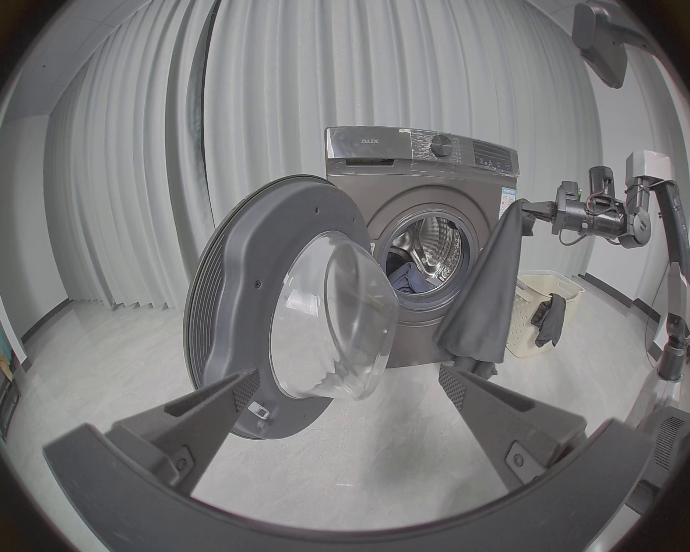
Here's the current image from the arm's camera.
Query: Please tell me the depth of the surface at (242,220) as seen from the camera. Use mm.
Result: Roughly 167 mm
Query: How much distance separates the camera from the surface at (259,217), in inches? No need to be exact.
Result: Roughly 7 in
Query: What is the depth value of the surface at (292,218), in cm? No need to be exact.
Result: Roughly 20 cm
